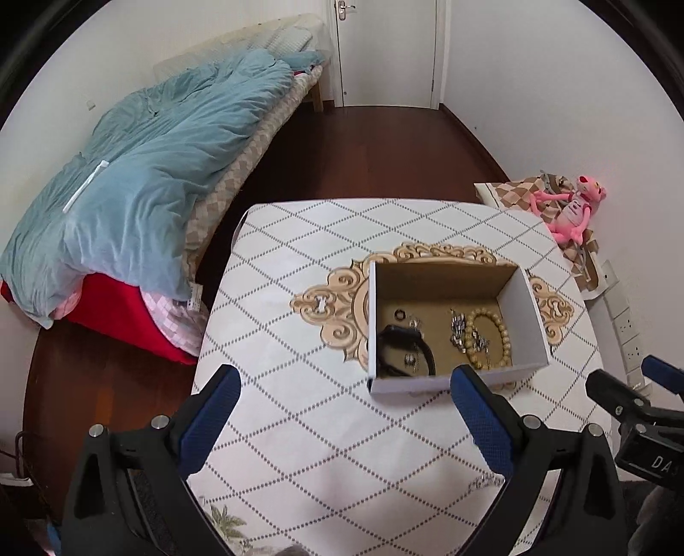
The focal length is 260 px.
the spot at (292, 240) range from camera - 384 millimeters
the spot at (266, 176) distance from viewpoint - 1291 millimeters
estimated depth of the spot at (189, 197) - 391 millimeters
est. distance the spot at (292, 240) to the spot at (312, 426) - 261 millimeters
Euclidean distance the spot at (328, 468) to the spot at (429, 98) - 2550 millimeters
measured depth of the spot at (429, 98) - 1770 millimeters
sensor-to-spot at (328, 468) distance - 216 millimeters
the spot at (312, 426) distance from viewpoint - 241 millimeters
